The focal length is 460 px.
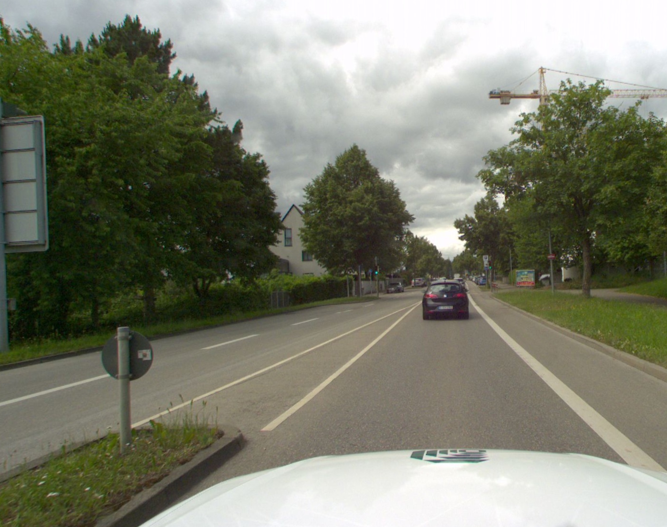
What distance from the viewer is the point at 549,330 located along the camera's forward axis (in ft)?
38.3

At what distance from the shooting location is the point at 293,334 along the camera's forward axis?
46.4ft

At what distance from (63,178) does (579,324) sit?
1607cm

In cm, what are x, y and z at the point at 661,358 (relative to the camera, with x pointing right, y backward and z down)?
(517, -635, 150)

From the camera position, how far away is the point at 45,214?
46.8 feet

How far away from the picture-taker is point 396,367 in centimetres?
779

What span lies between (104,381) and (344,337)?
536cm

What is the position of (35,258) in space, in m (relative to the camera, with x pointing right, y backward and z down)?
(-9.95, -19.02, -0.13)

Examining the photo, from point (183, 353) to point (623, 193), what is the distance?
54.3 feet

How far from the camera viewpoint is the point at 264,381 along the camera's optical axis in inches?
290

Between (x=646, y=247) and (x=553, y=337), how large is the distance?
25993 millimetres

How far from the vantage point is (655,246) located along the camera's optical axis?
2486 cm

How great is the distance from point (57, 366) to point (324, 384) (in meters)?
7.46

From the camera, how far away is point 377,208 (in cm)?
3580

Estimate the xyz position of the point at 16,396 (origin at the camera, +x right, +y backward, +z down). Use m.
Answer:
(-4.62, -8.31, 2.00)

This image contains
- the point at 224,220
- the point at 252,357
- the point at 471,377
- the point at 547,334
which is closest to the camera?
the point at 471,377

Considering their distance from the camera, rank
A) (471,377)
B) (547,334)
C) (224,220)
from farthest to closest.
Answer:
(224,220), (547,334), (471,377)

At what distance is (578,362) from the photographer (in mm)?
7298

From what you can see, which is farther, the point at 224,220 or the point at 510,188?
the point at 224,220

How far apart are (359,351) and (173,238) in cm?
1371

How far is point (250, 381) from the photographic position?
751cm

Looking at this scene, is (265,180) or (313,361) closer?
(313,361)

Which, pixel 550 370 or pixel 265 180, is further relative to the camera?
pixel 265 180
